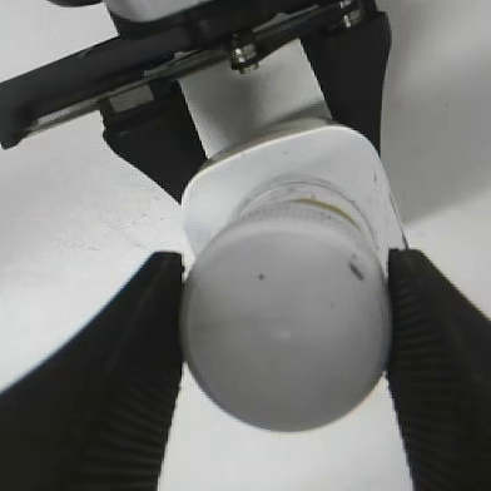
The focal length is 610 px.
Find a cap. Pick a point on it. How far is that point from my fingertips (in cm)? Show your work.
Where the fingertips would meet: pixel (287, 296), depth ≈ 12.1 cm
Cap: pixel (284, 330), depth ≈ 10.6 cm
Forward = object depth − fingertip depth = 10.6 − 12.1 = -1.5 cm
Right of the fingertips ≈ 0.0 cm
Down from the fingertips ≈ 0.3 cm
Total distance = √(forward² + right² + down²) = √((-1.5)² + 0.0² + 0.3²) = 1.5 cm
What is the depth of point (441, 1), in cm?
24.0
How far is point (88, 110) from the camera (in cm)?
19.0
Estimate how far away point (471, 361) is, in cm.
8.0
